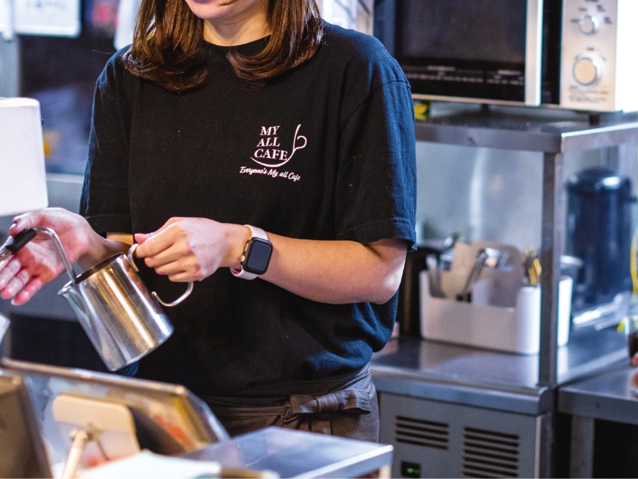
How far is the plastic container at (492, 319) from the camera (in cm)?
264.8
